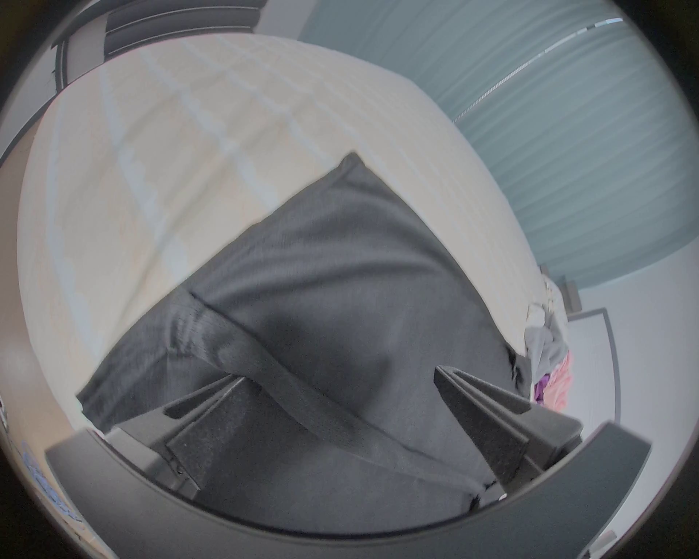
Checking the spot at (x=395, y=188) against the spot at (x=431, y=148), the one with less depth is the spot at (x=395, y=188).
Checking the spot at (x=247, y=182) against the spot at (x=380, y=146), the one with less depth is the spot at (x=247, y=182).
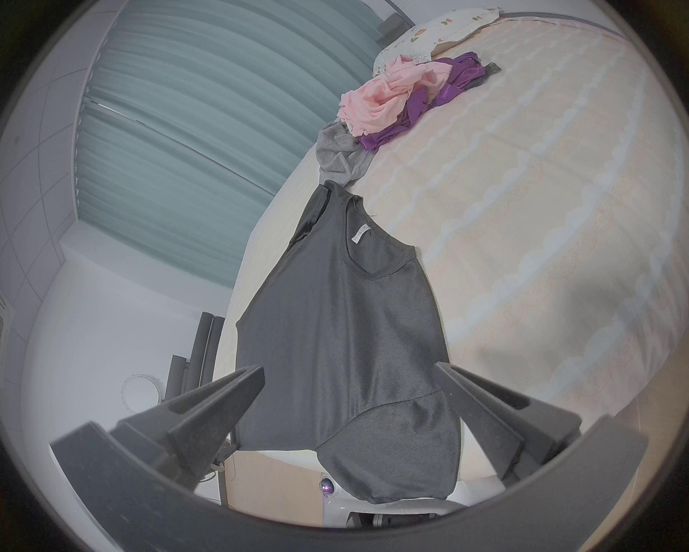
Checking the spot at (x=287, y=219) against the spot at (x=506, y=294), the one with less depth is the spot at (x=506, y=294).
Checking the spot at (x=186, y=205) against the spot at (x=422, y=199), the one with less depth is the spot at (x=422, y=199).
